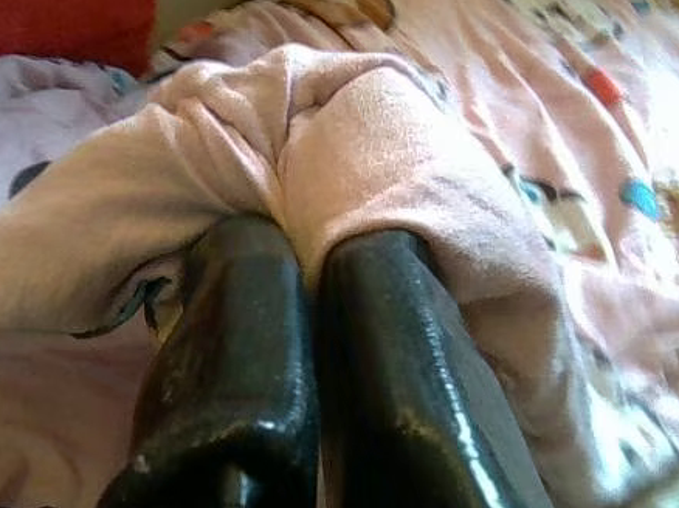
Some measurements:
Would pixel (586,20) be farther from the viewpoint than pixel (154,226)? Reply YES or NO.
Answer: YES.
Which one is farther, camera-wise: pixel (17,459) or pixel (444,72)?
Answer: Pixel (444,72).
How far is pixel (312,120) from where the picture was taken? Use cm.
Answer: About 10.6 centimeters.
